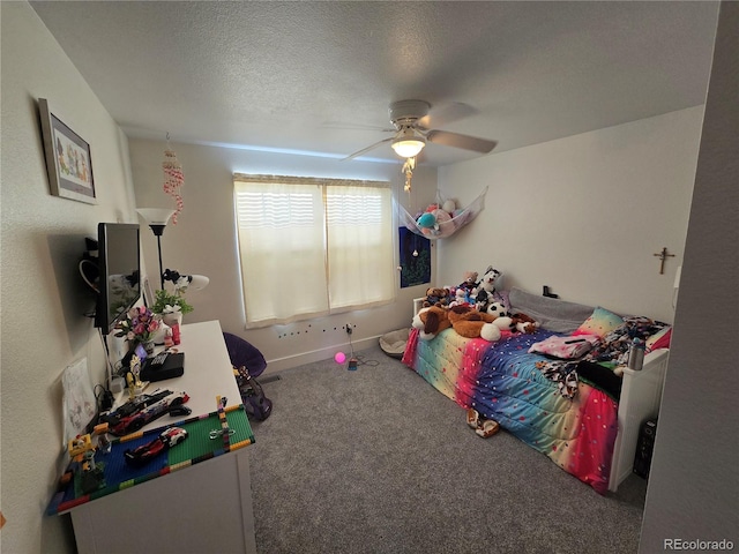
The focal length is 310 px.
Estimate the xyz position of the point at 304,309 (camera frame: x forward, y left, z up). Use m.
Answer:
(3.37, 0.71, -0.36)

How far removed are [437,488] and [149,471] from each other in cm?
151

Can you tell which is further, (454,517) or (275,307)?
(275,307)

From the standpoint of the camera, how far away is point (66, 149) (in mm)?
1155

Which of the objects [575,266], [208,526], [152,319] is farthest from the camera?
[575,266]

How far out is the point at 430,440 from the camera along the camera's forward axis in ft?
7.29

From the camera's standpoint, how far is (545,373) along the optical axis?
2041 mm

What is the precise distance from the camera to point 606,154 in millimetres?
2432

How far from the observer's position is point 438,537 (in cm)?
154

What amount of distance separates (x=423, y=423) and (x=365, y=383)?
2.49ft

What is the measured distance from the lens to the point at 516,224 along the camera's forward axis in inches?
124

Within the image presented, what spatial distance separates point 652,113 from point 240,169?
3.24 meters

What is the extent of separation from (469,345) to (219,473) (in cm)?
206

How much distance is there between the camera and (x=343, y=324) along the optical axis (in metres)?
3.64

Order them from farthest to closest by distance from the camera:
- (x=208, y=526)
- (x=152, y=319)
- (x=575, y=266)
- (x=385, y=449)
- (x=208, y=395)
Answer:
(x=575, y=266) → (x=385, y=449) → (x=152, y=319) → (x=208, y=395) → (x=208, y=526)

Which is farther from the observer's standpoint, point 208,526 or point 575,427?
point 575,427

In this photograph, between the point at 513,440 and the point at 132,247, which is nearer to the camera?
the point at 132,247

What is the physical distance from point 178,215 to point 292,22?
2176mm

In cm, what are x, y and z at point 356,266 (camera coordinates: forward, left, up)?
(359, 15, 13)

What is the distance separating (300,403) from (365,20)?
2655mm

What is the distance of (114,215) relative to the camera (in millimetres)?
1871

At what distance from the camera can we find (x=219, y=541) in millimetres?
1146

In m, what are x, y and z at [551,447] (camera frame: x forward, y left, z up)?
(2.00, -1.18, -1.10)
